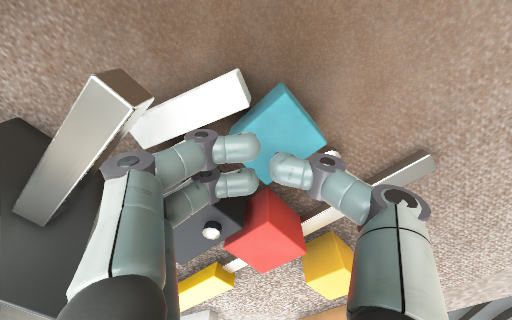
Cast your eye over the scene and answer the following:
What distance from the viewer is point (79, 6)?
0.142 meters

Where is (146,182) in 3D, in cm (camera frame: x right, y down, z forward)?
(-3.6, 0.7, 6.7)

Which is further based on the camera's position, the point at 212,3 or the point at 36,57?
the point at 36,57

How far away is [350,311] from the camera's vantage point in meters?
0.053

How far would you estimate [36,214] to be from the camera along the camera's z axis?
0.486 feet

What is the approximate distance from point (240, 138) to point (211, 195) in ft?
0.117

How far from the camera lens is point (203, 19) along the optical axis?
14.3 cm

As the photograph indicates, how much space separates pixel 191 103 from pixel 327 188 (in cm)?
11.3

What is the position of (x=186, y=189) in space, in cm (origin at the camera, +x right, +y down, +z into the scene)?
(-3.4, 1.4, 9.8)

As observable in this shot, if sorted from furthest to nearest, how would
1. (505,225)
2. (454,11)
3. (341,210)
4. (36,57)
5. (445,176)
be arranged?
(505,225)
(445,176)
(36,57)
(454,11)
(341,210)

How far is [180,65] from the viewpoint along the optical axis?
6.29 inches

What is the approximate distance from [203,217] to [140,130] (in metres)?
0.089

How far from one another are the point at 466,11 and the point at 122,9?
0.236 m

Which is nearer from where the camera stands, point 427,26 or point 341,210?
point 341,210

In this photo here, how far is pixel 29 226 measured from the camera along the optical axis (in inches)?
5.94

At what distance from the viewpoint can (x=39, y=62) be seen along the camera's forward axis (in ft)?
0.533

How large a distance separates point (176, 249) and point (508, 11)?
321mm

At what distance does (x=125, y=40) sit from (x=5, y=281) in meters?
0.180

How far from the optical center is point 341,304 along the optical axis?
352 mm

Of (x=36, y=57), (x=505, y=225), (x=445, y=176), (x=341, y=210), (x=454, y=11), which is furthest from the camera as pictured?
(x=505, y=225)

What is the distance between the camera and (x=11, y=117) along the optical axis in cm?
18.9

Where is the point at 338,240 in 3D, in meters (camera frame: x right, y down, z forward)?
(0.102, 0.099, 0.248)

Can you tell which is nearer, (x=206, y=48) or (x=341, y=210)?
(x=341, y=210)
